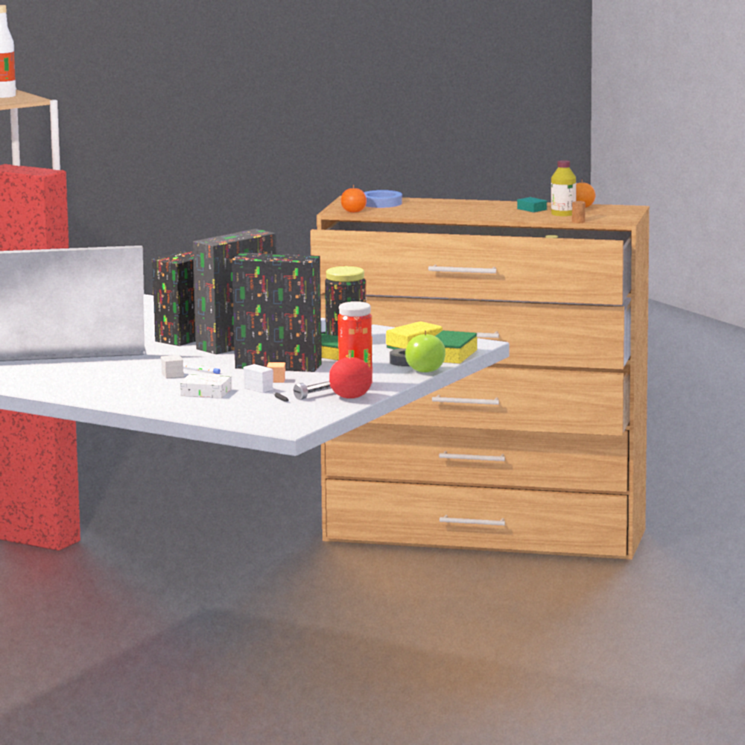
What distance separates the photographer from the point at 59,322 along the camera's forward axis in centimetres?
561.6

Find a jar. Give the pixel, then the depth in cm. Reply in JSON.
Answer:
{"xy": [355, 332], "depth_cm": 536.9}

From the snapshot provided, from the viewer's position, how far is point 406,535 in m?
7.439

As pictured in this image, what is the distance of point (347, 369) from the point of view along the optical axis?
5301mm

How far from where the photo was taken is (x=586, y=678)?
6.528 m

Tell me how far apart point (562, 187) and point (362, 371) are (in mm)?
2030

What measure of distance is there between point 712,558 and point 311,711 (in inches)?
55.71

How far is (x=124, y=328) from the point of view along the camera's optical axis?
221.98 inches

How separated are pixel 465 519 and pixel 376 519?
0.242 m

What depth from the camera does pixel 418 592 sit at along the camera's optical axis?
23.313ft

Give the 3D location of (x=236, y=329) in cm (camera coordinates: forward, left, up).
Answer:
(553.3, 25.8, 8.1)

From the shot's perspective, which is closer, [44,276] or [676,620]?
[44,276]

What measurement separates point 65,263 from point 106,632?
152.4 centimetres

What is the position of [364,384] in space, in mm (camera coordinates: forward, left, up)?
(5308, 14, -21)

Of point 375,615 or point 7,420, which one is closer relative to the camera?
point 375,615

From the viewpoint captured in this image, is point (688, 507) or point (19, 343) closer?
point (19, 343)

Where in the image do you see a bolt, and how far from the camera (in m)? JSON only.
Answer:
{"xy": [305, 390], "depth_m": 5.322}

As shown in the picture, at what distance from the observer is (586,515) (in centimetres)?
731.8

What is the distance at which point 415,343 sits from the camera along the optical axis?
5.485 meters
